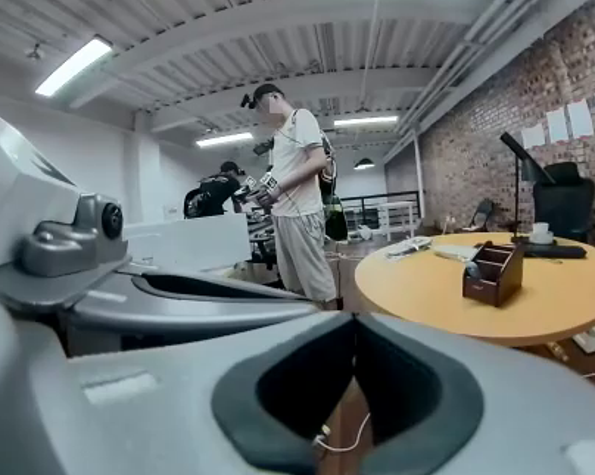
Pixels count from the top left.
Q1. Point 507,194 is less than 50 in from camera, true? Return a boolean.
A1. false

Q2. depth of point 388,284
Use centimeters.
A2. 66.3

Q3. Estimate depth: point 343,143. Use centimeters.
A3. 479.2

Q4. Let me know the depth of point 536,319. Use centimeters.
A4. 28.4

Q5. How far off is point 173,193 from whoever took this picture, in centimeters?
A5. 462.8

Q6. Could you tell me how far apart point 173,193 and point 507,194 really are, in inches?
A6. 230.7

